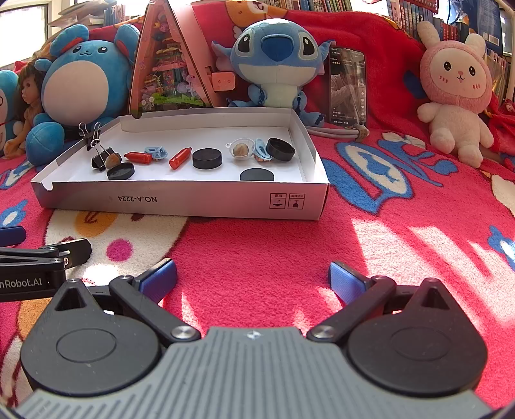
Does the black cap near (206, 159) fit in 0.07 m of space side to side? yes
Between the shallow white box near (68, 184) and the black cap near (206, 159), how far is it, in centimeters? approximately 14.7 cm
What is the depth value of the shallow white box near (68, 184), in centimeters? approximately 17.3 cm
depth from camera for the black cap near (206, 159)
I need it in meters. approximately 0.253 m
